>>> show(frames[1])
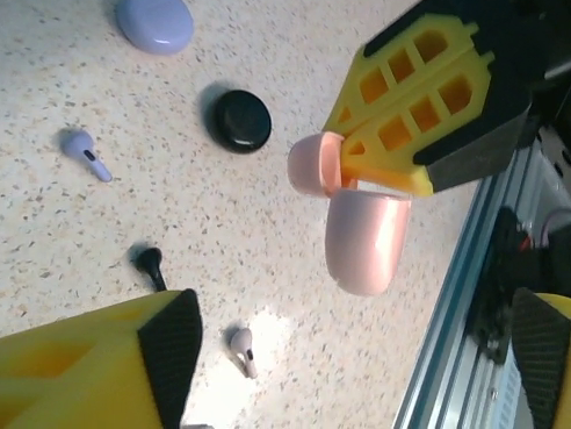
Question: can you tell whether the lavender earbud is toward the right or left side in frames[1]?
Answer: left

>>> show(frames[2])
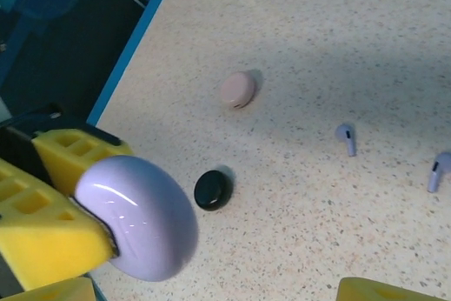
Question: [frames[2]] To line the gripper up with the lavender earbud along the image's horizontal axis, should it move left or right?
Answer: right

